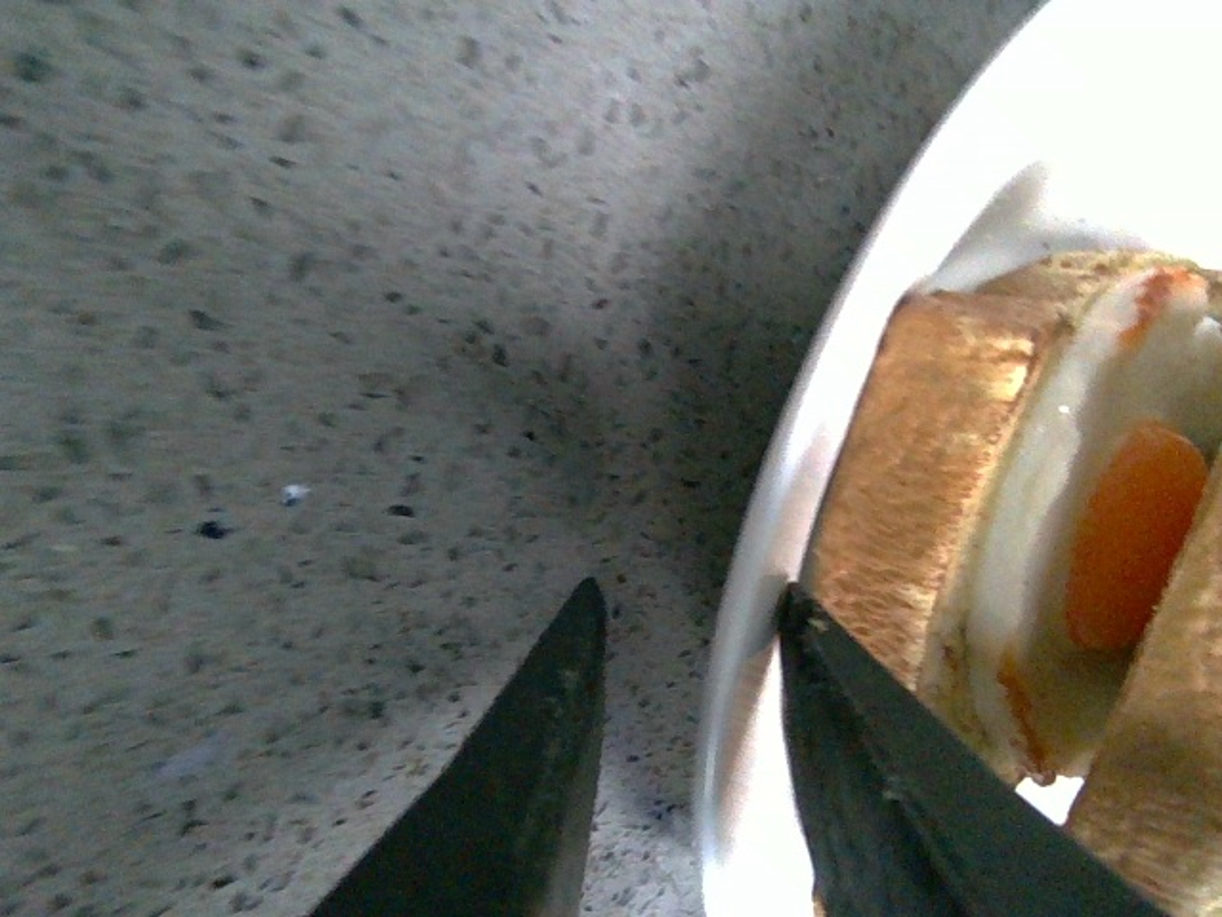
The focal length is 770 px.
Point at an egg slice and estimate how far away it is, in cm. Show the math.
Position in the image: (1089, 516)
Opposite edges: (991, 742), (1188, 272)
Apparent size = √((1188 - 991)² + (742 - 272)²) = 510 px
True size ≈ 7.2 cm
Distance = focal length · true size / apparent size = 770 · 7.2 / 510 = 10.9 cm
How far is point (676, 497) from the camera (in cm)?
11.0
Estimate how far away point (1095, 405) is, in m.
0.100
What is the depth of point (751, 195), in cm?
10.3
